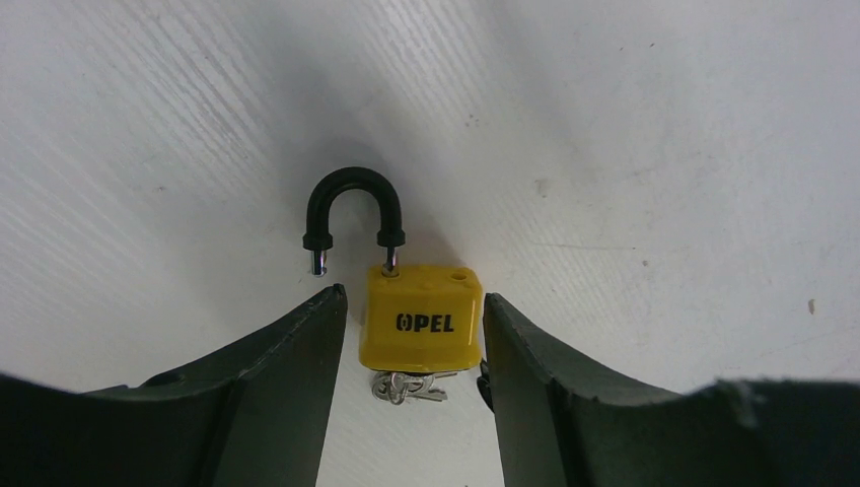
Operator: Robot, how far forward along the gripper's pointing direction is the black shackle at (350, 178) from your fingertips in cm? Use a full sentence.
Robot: In the gripper's forward direction, the gap from the tips to the black shackle at (350, 178) measures 3.4 cm.
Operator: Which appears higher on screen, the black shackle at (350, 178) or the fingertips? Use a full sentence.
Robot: In the camera image, the black shackle at (350, 178) appears higher than the fingertips.
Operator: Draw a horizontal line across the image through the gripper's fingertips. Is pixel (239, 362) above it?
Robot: No.
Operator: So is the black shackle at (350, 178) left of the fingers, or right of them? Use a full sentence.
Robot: Relative to the gripper, the black shackle at (350, 178) is on the left.
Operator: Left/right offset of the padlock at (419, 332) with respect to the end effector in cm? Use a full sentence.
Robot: The lateral offset of the padlock at (419, 332) from the gripper fingertips is 0.2 cm right.
